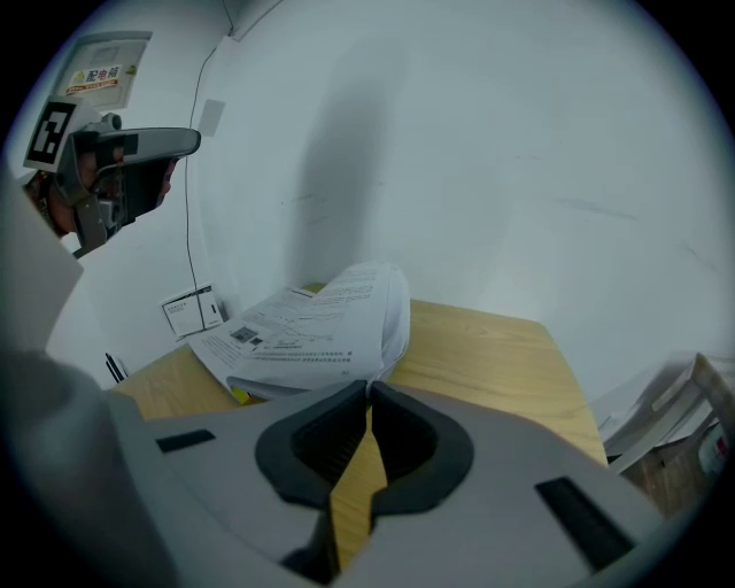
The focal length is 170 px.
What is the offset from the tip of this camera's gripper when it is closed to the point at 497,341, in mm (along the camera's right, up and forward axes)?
(224, -27, 144)

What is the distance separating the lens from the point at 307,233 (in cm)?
48.4

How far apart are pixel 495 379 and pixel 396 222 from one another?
0.338 meters

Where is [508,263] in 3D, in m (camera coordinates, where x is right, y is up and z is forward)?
(0.274, 0.061, 0.289)

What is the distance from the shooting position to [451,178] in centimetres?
27.9

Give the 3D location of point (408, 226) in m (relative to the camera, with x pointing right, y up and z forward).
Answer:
(0.083, 0.145, 0.354)

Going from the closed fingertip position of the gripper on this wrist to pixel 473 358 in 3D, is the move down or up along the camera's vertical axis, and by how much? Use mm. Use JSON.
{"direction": "down", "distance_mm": 41}

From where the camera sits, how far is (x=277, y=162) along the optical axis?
17.11 inches

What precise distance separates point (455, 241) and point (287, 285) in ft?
1.863

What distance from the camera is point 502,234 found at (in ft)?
0.904

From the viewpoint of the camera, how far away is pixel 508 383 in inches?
6.88

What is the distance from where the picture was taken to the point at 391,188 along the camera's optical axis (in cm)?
33.7

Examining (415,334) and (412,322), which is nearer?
(415,334)

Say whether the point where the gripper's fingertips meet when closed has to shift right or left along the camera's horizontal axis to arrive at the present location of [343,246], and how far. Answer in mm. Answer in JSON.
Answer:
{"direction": "left", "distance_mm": 60}

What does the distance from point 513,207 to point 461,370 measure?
302 mm

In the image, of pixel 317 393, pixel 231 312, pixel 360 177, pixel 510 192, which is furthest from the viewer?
pixel 231 312

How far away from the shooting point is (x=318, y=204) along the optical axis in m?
0.430

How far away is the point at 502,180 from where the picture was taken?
23.8 centimetres

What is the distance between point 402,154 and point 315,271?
0.393 metres

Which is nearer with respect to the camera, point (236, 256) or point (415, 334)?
point (415, 334)

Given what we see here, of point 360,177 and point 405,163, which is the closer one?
point 405,163

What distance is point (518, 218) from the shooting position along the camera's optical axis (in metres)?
0.250

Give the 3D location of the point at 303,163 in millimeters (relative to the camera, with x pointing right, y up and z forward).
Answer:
(-182, 362, 399)

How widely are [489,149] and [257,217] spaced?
0.727m

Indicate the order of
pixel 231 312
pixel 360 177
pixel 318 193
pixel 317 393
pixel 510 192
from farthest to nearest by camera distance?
1. pixel 231 312
2. pixel 318 193
3. pixel 360 177
4. pixel 510 192
5. pixel 317 393

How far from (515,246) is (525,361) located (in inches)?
8.28

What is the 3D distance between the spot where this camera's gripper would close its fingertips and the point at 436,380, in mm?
137
